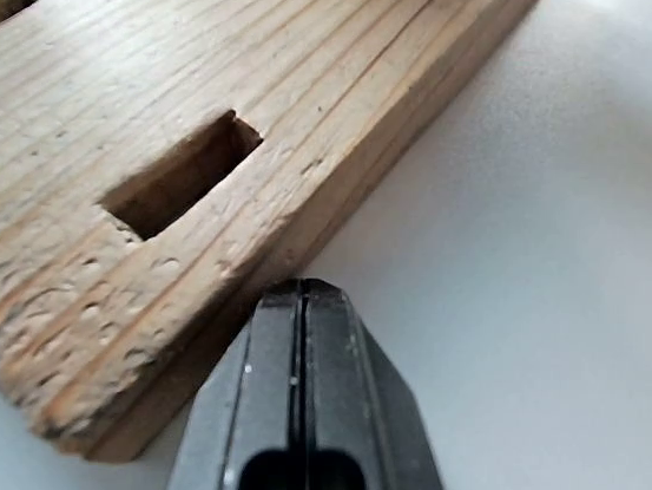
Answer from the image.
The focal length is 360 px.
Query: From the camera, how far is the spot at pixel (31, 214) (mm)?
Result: Roughly 73mm.
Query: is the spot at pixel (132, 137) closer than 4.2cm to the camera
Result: No.
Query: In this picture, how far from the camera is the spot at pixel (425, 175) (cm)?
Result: It's about 11.6cm away.
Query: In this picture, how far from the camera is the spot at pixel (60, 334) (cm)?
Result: 6.2cm or so.
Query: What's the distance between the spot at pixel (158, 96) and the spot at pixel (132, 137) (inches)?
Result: It comes to 0.6in.
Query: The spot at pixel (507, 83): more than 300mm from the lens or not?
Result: No.
